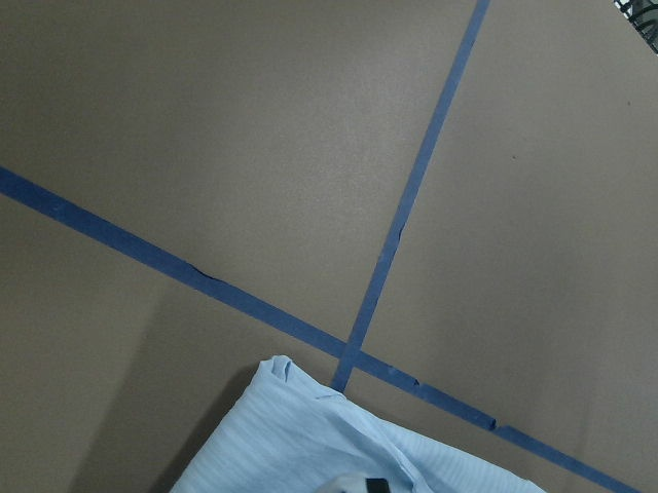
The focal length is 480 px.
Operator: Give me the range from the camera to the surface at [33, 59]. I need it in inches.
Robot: Roughly 8.2 inches from the viewpoint.
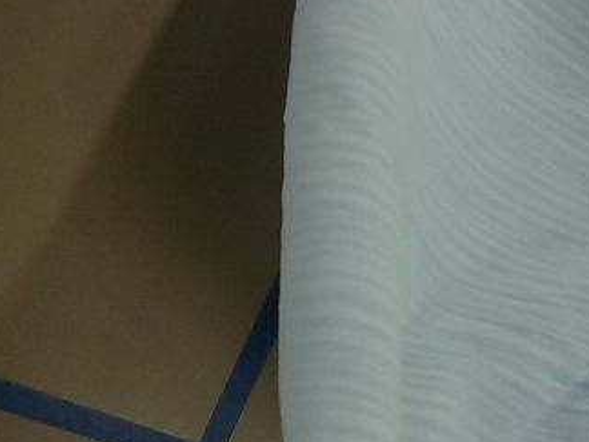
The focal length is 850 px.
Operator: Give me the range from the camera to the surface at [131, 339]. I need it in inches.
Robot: Roughly 11.2 inches from the viewpoint.
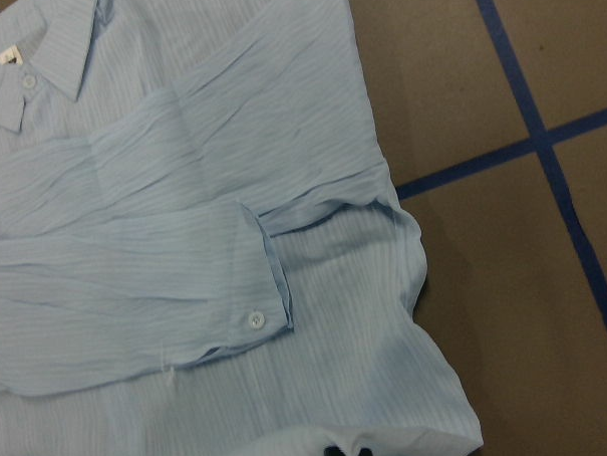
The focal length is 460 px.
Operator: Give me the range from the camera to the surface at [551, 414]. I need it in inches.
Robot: Roughly 11.2 inches from the viewpoint.
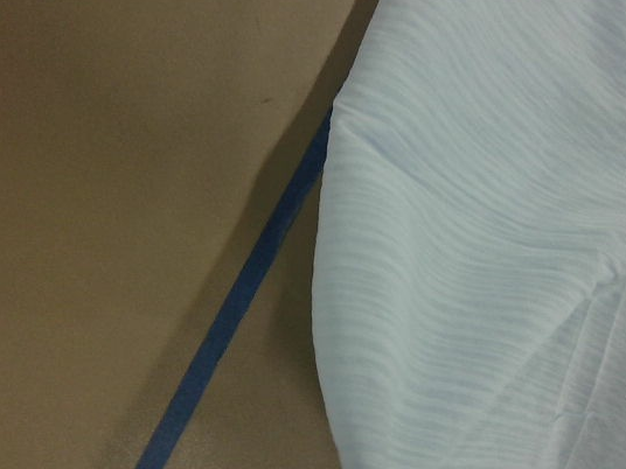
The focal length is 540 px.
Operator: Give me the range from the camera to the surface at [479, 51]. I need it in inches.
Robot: Roughly 9.0 inches from the viewpoint.
